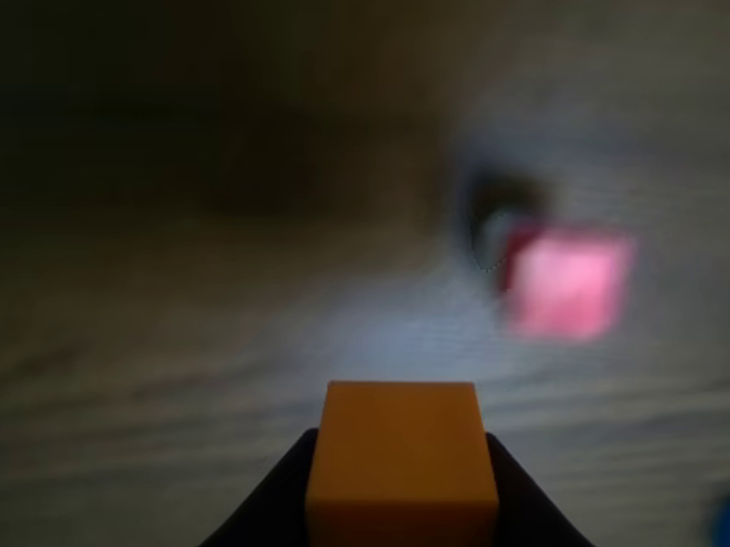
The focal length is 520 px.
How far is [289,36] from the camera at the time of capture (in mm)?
167

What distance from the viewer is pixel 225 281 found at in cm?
19.0

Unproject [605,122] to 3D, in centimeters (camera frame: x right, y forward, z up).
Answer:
(8.3, 17.3, 5.2)

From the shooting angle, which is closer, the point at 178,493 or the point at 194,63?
the point at 194,63

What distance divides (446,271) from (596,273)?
0.058m

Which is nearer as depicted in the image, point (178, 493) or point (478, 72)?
point (478, 72)

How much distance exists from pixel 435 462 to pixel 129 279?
0.152 m

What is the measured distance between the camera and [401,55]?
168mm

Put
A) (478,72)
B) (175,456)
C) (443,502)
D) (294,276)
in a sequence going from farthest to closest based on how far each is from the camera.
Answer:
(175,456), (294,276), (478,72), (443,502)

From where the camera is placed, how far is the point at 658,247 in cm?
18.5

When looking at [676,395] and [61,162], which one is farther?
[676,395]

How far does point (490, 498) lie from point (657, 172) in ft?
0.504

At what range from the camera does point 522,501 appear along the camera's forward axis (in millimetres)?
70

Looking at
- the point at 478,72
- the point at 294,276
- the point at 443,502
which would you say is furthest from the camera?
the point at 294,276

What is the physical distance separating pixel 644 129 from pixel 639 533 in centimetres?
17.2

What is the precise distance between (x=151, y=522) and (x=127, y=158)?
5.81 inches

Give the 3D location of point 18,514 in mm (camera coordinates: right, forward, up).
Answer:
(-140, 218, -98)

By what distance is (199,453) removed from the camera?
0.688 feet

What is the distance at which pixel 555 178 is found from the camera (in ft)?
0.585

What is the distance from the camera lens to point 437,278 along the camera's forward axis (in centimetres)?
18.9

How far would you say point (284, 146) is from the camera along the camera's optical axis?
177 mm

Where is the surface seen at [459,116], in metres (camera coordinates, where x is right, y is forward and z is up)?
(0.032, 0.173, 0.053)

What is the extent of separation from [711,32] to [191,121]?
0.175 m
